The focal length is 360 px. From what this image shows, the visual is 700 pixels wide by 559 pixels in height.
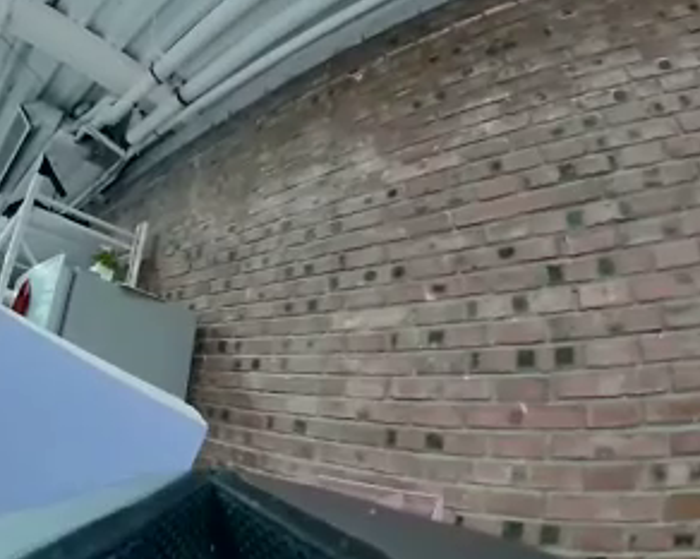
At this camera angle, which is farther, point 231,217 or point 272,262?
point 231,217

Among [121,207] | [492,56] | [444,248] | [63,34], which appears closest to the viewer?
[444,248]

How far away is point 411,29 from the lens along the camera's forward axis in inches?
49.38

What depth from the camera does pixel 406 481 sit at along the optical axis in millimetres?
810

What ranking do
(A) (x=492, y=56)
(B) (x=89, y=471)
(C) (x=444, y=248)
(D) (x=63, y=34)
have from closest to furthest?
(B) (x=89, y=471), (C) (x=444, y=248), (A) (x=492, y=56), (D) (x=63, y=34)

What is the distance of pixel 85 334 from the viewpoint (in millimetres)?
799

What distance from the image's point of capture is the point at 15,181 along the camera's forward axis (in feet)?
6.255

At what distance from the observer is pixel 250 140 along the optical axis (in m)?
1.493

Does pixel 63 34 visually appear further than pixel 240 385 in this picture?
Yes

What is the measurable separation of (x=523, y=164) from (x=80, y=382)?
103.2 cm

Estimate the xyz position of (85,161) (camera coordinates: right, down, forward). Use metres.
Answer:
(-1.604, -0.789, 1.809)

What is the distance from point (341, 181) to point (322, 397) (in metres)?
0.670

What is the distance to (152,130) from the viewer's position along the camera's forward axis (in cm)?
159.8

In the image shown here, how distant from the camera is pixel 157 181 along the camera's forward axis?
1.823 m

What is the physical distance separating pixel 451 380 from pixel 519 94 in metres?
0.775

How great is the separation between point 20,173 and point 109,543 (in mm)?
3004

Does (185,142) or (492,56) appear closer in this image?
(492,56)

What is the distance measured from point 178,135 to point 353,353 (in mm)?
1667

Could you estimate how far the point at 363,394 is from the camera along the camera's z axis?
0.929 m

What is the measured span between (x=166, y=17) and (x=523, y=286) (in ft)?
6.119

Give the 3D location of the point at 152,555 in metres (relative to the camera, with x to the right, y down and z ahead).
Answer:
(-0.040, 0.065, 0.062)

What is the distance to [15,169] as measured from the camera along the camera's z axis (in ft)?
5.835

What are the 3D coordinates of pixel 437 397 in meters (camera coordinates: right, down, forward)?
(0.209, 0.264, 0.853)
